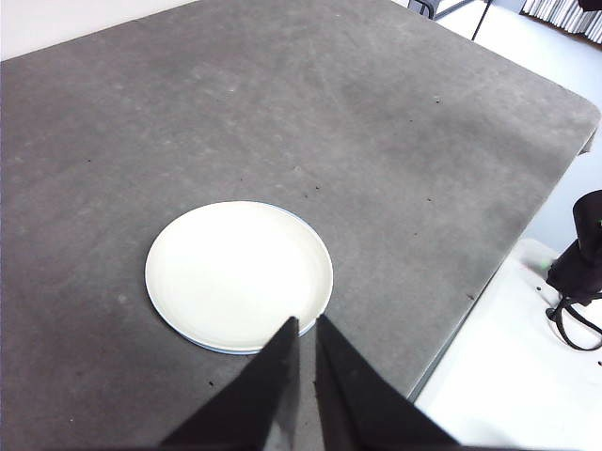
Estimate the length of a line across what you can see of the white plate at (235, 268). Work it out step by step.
Physical span ~ 20.4 cm
Edge pixels: (156, 308), (322, 241)
Span in the image = sqrt((322 - 156)**2 + (308 - 241)**2) = 179 px
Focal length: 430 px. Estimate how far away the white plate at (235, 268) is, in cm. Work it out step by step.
Distance = focal length * physical span / span in the image = 430 * 20.4 / 179 = 49.0 cm
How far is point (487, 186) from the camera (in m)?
0.67
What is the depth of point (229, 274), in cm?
49.4
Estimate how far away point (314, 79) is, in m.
0.79
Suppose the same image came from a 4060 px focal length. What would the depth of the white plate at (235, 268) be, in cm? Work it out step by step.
Distance = focal length * physical span / span in the image = 4060 * 20.4 / 179 = 462.7 cm
